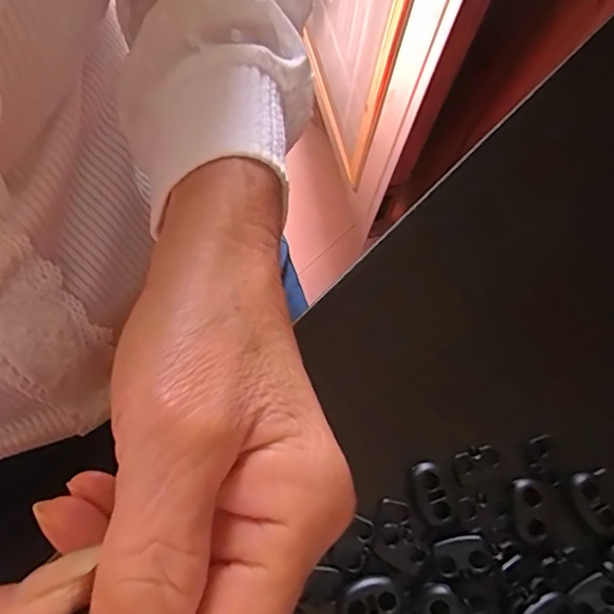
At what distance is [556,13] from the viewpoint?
446 millimetres

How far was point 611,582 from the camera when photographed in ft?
0.592

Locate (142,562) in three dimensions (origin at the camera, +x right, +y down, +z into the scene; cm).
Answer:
(-3.3, 5.1, 10.9)

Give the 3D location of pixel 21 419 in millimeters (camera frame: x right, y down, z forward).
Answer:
(-155, 61, 295)

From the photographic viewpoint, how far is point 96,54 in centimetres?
25.0

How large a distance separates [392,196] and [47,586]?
0.761 metres

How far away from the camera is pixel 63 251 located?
0.264 meters

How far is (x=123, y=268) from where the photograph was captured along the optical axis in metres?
0.288

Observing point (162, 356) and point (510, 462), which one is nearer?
point (162, 356)

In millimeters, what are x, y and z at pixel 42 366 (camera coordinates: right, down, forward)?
(-133, 30, 274)

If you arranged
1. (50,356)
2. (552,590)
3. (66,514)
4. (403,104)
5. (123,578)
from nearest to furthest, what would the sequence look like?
(123,578) < (66,514) < (552,590) < (50,356) < (403,104)

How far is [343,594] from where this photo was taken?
0.177 metres

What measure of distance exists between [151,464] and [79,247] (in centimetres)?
18.9

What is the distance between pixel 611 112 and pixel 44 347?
0.350 metres

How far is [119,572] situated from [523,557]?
13.6 cm

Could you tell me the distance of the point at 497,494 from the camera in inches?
7.62

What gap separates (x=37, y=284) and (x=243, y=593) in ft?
0.617

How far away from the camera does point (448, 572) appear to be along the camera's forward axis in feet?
0.588

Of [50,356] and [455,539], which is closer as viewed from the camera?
[455,539]

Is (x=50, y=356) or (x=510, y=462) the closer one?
(x=510, y=462)

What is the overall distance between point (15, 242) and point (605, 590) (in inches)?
10.17

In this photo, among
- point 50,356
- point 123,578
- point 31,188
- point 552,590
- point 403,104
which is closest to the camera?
point 123,578

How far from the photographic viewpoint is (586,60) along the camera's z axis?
1.095 feet
